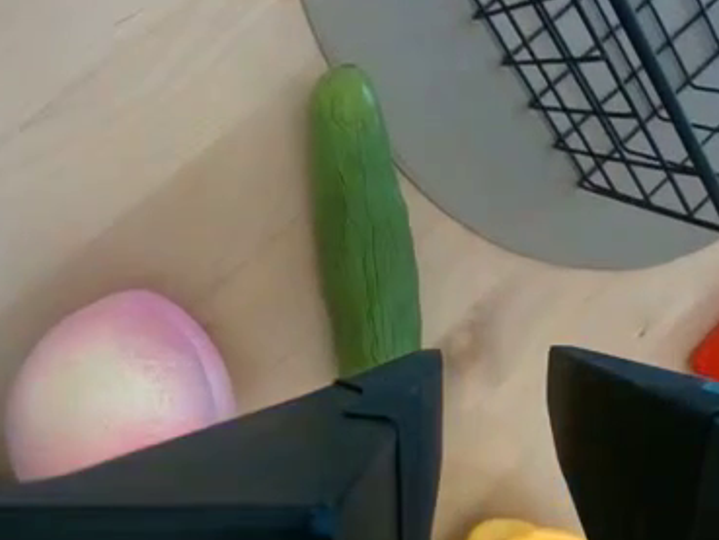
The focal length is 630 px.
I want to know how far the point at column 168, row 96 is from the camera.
approx. 26.4cm
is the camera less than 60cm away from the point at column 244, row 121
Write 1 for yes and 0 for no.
1
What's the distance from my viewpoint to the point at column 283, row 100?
approx. 27.8cm
